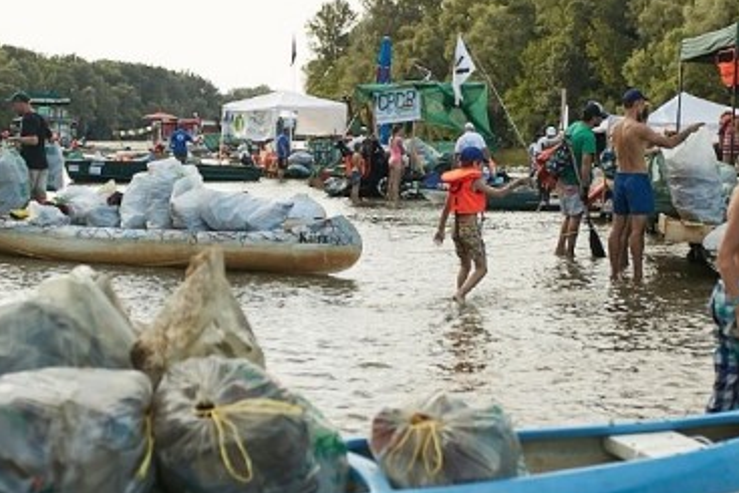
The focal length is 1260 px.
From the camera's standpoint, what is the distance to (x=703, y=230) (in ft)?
46.0

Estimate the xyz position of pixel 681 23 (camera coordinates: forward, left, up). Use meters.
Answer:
(58.88, -14.70, 10.53)

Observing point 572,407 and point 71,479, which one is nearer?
point 71,479

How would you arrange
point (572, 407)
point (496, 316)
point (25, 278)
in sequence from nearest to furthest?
1. point (572, 407)
2. point (496, 316)
3. point (25, 278)

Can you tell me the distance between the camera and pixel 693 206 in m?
14.1

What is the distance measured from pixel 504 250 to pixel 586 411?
998 centimetres

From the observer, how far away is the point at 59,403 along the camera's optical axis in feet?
12.3

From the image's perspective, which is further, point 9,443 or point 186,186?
point 186,186

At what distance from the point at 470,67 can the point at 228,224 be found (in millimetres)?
19286

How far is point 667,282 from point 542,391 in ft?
19.9

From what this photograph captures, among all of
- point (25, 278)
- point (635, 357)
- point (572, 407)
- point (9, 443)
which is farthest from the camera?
point (25, 278)

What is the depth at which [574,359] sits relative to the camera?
888 cm

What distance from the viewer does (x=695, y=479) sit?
4.44 m

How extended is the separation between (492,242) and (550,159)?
5.94 ft

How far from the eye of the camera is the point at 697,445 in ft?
16.1

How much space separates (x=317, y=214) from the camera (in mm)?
13854

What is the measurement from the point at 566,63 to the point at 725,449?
65.7m

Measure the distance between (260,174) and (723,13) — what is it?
2307cm

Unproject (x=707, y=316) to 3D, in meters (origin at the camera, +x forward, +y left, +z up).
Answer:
(10.86, -2.89, -0.60)

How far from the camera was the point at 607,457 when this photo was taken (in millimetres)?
5155

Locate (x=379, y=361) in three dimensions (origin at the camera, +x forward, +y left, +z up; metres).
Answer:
(8.72, -0.07, -0.78)

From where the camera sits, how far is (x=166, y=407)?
3.94 metres

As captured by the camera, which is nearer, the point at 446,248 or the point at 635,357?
the point at 635,357
